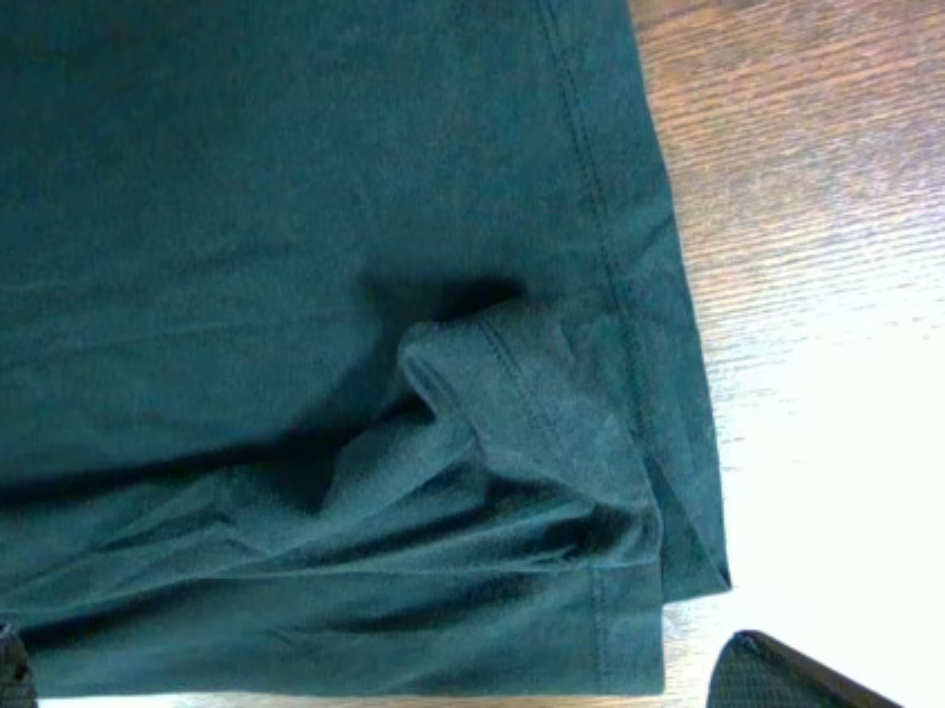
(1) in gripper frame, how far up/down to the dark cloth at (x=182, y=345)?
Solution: For the arm to point straight at the dark cloth at (x=182, y=345), its up/down shift in the gripper frame is 0.026 m down.
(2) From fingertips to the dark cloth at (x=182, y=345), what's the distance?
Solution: The distance separating the dark cloth from the fingertips is 0.207 m.
